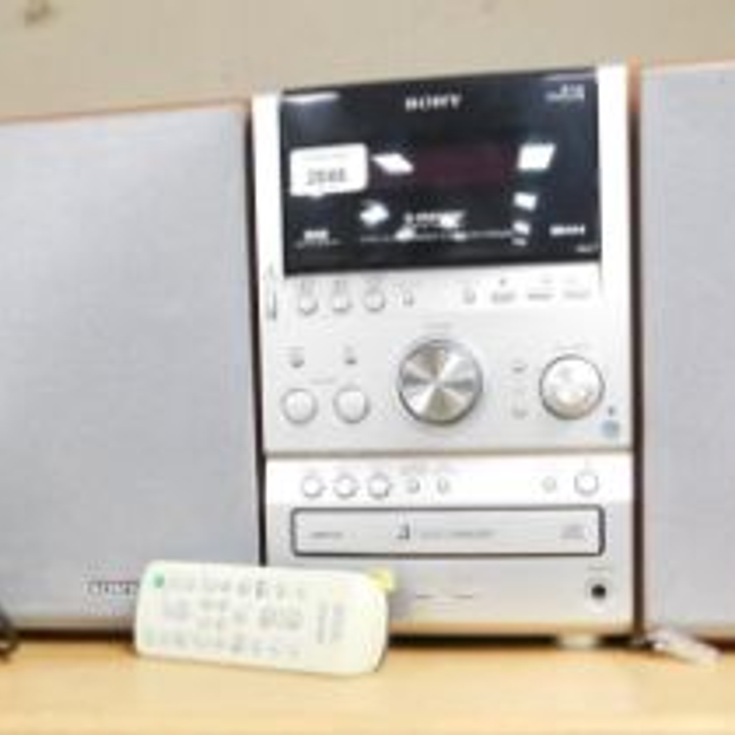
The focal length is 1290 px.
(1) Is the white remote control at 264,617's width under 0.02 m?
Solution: no
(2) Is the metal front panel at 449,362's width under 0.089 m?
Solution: no
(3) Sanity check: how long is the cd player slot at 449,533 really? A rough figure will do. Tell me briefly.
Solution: 0.13 m or so.
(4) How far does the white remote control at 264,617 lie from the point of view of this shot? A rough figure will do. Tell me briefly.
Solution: Roughly 0.54 m from the viewpoint.
